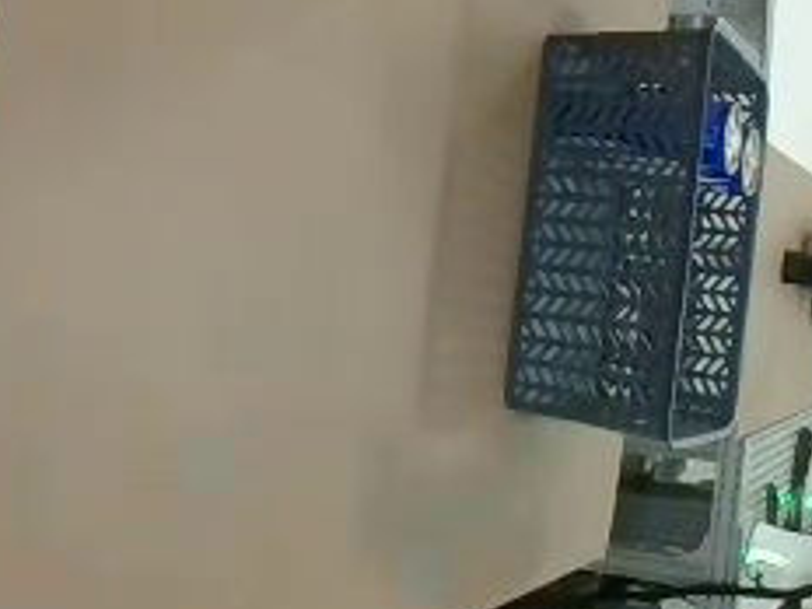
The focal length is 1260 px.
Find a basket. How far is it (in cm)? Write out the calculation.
Position in the image: (638, 243)
Opposite edges: (617, 429), (662, 33)
Apparent size = sqrt((662 - 617)^2 + (429 - 33)^2) = 399 px
Real size ≈ 27.8 cm
Depth = focal length * real size / apparent size = 1260 * 27.8 / 399 = 87.8 cm
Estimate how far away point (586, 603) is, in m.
2.948
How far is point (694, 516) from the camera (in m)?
2.764
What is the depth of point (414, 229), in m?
0.749
